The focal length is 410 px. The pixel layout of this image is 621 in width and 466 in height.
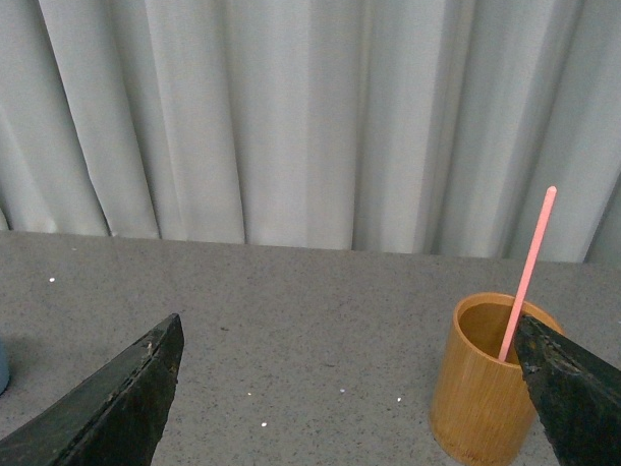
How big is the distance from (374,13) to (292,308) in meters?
0.383

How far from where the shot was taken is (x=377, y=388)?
0.415 meters

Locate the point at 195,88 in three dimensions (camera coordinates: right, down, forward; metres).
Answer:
(-0.146, -0.185, 0.514)

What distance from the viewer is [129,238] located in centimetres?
65.6

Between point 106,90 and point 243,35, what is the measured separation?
0.196 metres

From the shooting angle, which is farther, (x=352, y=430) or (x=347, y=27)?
(x=347, y=27)

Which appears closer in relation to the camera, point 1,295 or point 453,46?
point 453,46

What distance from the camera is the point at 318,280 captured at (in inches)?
22.37

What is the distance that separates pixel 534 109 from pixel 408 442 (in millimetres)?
428

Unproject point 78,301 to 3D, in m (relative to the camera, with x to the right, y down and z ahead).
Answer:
(-0.305, 0.091, 0.528)

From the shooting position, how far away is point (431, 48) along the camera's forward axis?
48.1 centimetres

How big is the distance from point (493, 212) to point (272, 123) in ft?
1.121

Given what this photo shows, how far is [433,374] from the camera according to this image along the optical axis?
0.429 metres

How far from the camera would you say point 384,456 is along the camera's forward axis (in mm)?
353

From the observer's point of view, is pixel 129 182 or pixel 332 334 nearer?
pixel 332 334

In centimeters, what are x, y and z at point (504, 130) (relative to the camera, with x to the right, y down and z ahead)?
(25.5, -13.5, 53.2)

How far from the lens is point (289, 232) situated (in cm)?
63.7

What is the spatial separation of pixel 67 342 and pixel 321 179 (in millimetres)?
378

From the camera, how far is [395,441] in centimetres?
36.6

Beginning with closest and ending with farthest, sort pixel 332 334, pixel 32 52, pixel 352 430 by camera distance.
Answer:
pixel 352 430 < pixel 332 334 < pixel 32 52

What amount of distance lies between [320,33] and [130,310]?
415 mm

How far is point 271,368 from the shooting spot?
43.5 centimetres

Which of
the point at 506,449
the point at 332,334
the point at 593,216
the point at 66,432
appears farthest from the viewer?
the point at 593,216
